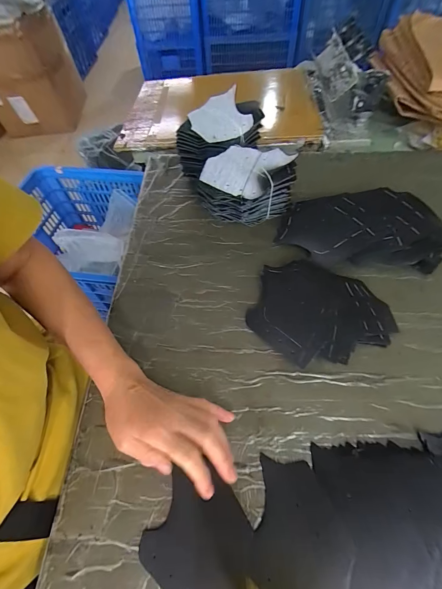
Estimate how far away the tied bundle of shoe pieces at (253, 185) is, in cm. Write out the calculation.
Endpoints: (195, 185), (293, 185)
Physical size ≈ 16.2 cm
Size in pixels = 293 − 195 = 98 px
Focal length ≈ 280 px
Distance from the camera = focal length × physical size / size in pixels = 280 × 16.2 / 98 = 46.3 cm
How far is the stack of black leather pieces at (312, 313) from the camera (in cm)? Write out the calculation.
Endpoints: (245, 321), (396, 322)
Physical size ≈ 20.8 cm
Size in pixels = √((396 − 245)² + (322 − 321)²) = 151 px
Distance from the camera = focal length × physical size / size in pixels = 280 × 20.8 / 151 = 38.6 cm
